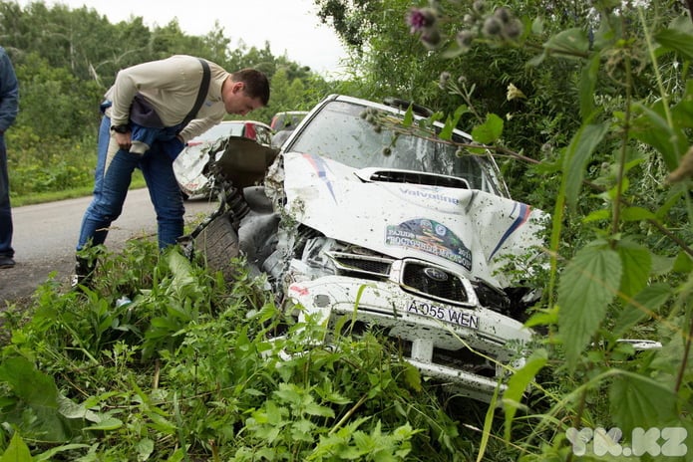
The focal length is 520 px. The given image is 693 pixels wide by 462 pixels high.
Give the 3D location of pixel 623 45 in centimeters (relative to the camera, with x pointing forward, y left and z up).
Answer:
(106, -56, 37)

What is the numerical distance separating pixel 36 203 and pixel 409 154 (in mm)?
8598

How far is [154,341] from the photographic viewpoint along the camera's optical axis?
8.71 feet

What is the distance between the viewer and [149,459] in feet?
6.31

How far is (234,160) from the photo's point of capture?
4.07 meters

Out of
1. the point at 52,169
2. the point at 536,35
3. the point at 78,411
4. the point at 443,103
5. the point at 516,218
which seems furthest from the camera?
the point at 52,169

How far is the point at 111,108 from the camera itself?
3.84 metres

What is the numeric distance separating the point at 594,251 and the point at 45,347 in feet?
7.79

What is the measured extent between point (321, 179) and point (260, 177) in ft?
3.55

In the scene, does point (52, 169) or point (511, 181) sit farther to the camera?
point (52, 169)

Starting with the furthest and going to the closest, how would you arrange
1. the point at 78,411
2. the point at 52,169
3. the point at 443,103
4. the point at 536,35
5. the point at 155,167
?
the point at 52,169, the point at 443,103, the point at 155,167, the point at 78,411, the point at 536,35

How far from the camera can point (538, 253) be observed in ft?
10.2

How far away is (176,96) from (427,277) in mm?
2355

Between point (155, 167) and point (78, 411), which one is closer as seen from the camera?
point (78, 411)

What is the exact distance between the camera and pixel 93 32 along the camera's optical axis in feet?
159

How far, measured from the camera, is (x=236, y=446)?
6.25 ft

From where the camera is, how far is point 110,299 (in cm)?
311

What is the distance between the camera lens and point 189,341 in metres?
2.21

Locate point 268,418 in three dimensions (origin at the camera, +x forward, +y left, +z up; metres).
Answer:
(1.73, 0.26, -0.62)

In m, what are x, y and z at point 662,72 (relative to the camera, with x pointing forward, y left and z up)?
(3.72, -2.24, 1.13)

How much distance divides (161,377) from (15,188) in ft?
36.8

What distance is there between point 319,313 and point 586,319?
52.8 inches

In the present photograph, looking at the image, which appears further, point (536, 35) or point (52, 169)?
point (52, 169)
